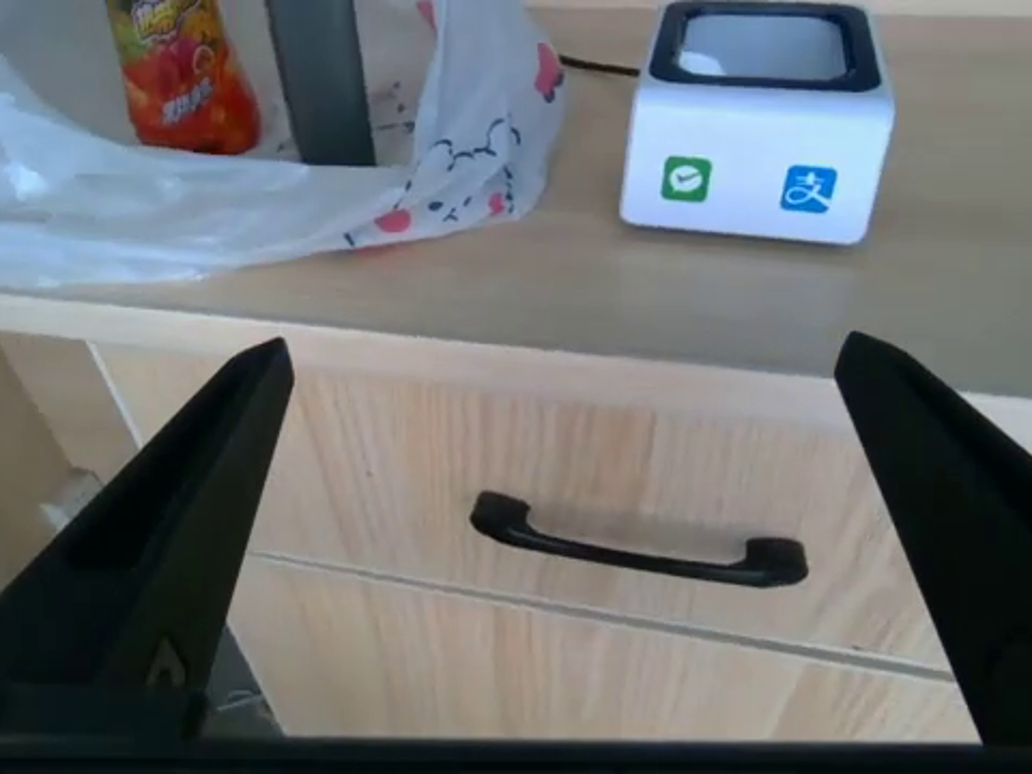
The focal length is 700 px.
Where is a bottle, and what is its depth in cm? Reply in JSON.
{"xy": [192, 104], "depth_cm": 34.6}
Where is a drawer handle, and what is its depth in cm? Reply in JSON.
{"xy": [770, 568], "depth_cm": 28.8}
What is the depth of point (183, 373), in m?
0.29
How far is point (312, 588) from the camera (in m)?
0.39
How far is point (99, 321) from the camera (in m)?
0.28
